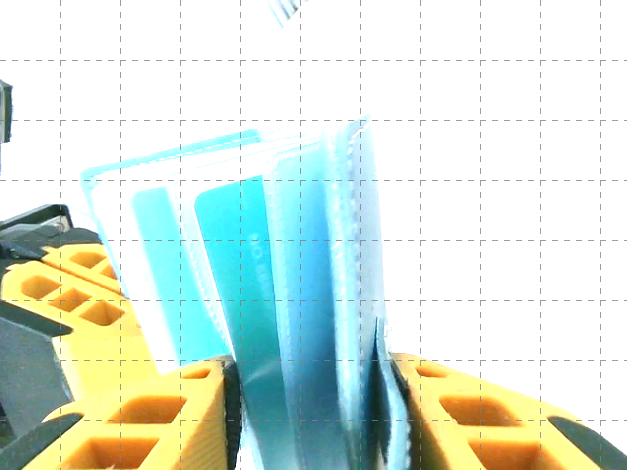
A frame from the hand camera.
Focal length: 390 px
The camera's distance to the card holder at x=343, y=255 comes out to 7cm.
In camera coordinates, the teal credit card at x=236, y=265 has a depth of 8cm.
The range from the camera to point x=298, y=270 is 8cm.
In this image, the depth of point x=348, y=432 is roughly 8cm.
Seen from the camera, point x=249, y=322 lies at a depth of 9cm.
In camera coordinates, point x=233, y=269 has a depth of 8cm.
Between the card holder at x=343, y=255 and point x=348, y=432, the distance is 4cm.
